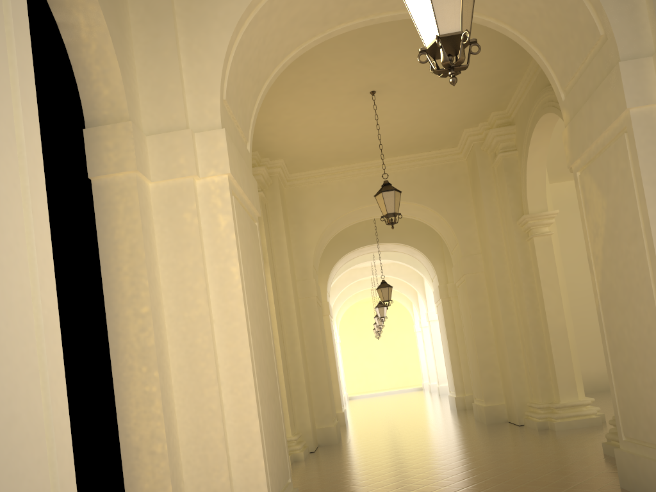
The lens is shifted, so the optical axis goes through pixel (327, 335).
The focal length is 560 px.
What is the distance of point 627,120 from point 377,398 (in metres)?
27.4

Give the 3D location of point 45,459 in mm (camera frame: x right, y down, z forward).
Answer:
(-879, 384, 1744)

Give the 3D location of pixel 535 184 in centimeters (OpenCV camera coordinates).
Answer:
(410, -297, 1106)

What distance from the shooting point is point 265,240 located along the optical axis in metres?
12.0

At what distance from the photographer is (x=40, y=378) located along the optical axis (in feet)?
6.00

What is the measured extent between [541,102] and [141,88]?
7.31 m

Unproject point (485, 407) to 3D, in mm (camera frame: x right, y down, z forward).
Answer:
(3671, 1672, 13096)

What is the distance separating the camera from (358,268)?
2724cm

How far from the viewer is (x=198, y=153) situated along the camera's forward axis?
5.14 metres

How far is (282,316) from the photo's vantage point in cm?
1262

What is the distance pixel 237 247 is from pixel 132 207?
946 mm

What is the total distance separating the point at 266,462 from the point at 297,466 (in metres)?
5.71

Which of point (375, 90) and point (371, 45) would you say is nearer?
point (371, 45)

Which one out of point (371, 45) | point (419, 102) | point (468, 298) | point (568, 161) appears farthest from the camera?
point (468, 298)

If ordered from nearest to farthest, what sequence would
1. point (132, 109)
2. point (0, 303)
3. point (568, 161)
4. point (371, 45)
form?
point (0, 303) < point (132, 109) < point (568, 161) < point (371, 45)

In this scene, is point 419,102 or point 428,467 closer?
point 428,467

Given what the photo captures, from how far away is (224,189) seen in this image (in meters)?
5.13

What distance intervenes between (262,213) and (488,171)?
5.10 m

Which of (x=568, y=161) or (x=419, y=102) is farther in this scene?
(x=419, y=102)

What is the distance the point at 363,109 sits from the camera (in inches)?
424

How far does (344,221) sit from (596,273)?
8990mm

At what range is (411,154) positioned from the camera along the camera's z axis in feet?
44.1

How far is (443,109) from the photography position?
11.3 metres
